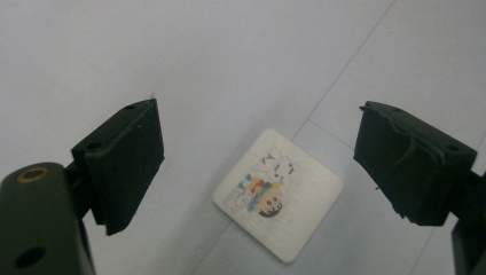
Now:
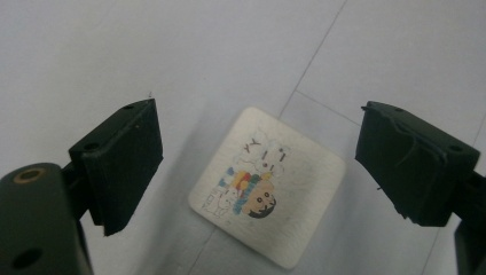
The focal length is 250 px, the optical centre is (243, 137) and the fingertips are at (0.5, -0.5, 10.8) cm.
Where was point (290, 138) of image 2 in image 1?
[299, 156]
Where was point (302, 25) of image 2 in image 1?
[318, 69]
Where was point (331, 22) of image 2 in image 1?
[343, 68]
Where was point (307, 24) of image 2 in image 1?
[323, 68]
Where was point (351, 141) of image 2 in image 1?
[350, 165]
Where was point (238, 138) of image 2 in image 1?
[257, 152]
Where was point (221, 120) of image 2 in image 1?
[246, 137]
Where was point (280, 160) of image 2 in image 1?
[289, 173]
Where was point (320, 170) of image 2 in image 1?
[321, 185]
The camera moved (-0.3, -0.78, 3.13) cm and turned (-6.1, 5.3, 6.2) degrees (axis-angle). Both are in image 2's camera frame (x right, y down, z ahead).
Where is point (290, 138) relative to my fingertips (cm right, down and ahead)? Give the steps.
In image 1: (299, 156)
Lens distortion: small
Corrected for the turn = (299, 156) rotated by (6.1, -5.3, -6.2) degrees = (275, 124)
Disparity in x = 275 − 290 = -15 px
Pixels from centre = 275 − 243 = 32 px
Depth = (focal length × move right − pixels from centre × move ahead) / disparity = (250 × (-0.3) − 32 × 3.13) / (-15) = (-75 − 100.16) / (-15) = -175.16 / (-15) = 11.7 cm
Right of the camera = (x − centre x) × depth / focal length = (290 − 243) × 11.7 / 250 = 2.2 cm
Down from the camera = (y − centre y) × depth / focal length = (138 − 137) × 11.7 / 250 = 0.0 cm
Offset = (right, down, depth) − fingertips = (2.2, 0.0, 11.7) − (0.5, -0.5, 10.8) = (1.7, 0.5, 0.9) cm
Would closing now pinch that exact spot? maybe
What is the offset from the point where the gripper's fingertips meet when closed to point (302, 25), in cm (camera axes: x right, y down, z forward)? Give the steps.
In image 1: (318, 69)
Lens distortion: small
Corrected for the turn = (318, 69) rotated by (6.1, -5.3, -6.2) degrees = (286, 35)
Disparity in x = 286 − 302 = -16 px
Pixels from centre = 286 − 243 = 43 px
Depth = (focal length × move right − pixels from centre × move ahead) / disparity = (250 × (-0.3) − 43 × 3.13) / (-16) = (-75 − 134.59) / (-16) = -209.59 / (-16) = 13.1 cm
Right of the camera = (x − centre x) × depth / focal length = (302 − 243) × 13.1 / 250 = 3.1 cm
Down from the camera = (y − centre y) × depth / focal length = (25 − 137) × 13.1 / 250 = -5.9 cm
Offset = (right, down, depth) − fingertips = (3.1, -5.9, 13.1) − (0.5, -0.5, 10.8) = (2.6, -5.4, 2.3) cm
Would closing now pinch that exact spot? no
